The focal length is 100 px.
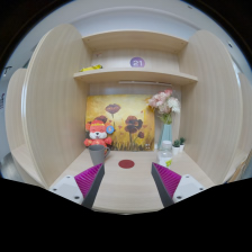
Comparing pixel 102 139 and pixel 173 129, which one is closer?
pixel 102 139

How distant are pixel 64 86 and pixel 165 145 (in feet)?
1.786

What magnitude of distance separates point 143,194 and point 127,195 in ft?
0.196

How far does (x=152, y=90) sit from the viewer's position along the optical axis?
2.292 ft

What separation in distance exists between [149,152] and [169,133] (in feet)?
0.626

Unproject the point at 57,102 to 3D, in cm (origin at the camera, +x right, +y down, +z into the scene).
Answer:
(-32.2, -11.2, 37.1)

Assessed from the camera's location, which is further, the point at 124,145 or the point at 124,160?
the point at 124,145

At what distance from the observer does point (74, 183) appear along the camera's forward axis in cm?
8.1

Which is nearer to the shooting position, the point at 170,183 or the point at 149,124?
the point at 170,183

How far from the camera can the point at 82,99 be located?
0.630 m

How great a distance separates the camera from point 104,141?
62.3 cm

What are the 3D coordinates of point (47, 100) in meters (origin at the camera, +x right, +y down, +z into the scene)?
(-0.328, -0.104, 0.300)

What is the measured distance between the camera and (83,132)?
0.677m

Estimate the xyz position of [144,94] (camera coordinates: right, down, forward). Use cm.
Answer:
(13.8, -23.9, 70.7)

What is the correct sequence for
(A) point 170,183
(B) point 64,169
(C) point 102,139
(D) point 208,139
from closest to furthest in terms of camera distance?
(A) point 170,183 → (D) point 208,139 → (B) point 64,169 → (C) point 102,139

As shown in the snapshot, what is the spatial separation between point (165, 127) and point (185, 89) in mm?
345

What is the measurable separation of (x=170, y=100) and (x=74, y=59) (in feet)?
2.108

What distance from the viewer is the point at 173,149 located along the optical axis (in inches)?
23.64

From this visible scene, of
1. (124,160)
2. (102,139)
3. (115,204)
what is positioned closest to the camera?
(115,204)

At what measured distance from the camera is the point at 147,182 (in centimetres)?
36.6

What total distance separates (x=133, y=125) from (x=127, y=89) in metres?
0.276

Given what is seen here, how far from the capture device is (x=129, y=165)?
0.502 m

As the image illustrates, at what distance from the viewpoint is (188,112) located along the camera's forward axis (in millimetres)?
592
